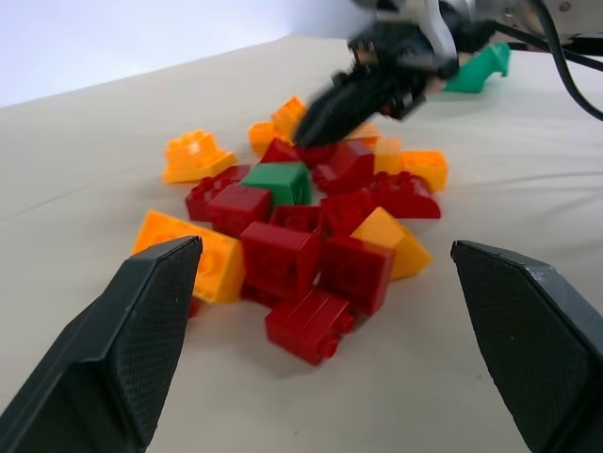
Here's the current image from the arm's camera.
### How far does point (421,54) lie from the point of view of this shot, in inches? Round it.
Point (421,54) sits about 9 in away.

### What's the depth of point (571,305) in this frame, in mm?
Approximately 65 mm.

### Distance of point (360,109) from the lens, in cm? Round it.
Roughly 23 cm from the viewpoint.

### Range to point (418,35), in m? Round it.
Point (418,35) sits about 0.22 m away.

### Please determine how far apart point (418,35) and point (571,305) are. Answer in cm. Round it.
I get 20 cm.

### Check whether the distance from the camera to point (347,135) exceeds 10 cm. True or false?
true

